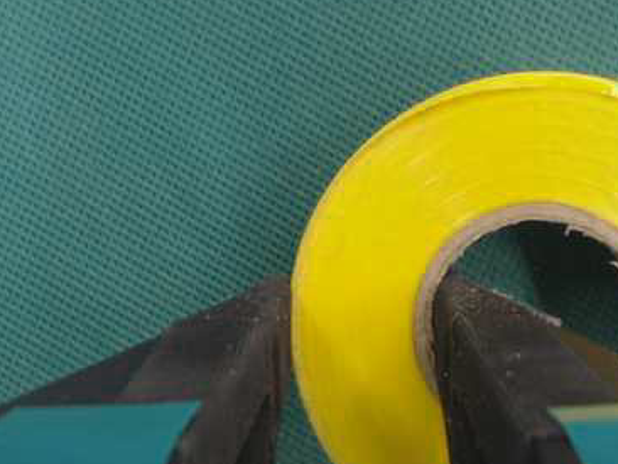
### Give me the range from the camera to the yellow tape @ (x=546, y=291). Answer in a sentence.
The depth of the yellow tape @ (x=546, y=291) is 179 mm.

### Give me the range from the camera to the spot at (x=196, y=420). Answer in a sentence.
The depth of the spot at (x=196, y=420) is 105 mm.

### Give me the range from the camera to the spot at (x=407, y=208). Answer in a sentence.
The depth of the spot at (x=407, y=208) is 156 mm.

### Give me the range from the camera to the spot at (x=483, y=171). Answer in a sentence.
The depth of the spot at (x=483, y=171) is 154 mm.

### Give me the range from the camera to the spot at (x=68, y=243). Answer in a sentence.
The depth of the spot at (x=68, y=243) is 188 mm.

